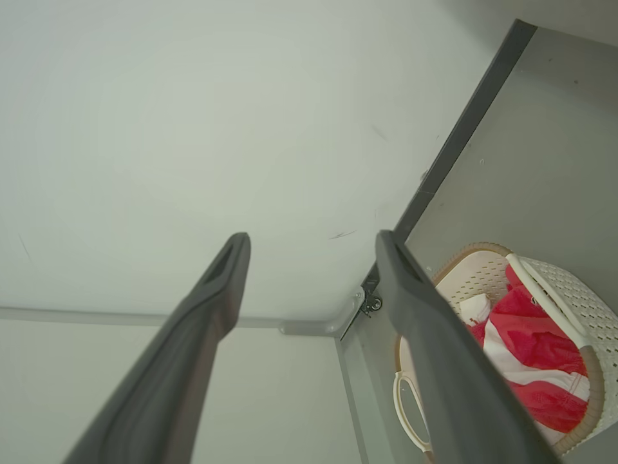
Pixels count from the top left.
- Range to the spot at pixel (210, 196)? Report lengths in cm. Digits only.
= 64.7
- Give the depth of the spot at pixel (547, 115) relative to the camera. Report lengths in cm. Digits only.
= 48.3
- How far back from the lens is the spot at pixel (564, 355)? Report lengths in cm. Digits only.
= 35.3
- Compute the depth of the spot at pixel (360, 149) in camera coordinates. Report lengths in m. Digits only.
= 0.643
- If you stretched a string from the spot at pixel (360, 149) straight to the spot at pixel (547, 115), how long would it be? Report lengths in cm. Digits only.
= 30.2
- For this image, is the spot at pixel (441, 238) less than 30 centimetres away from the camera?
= no
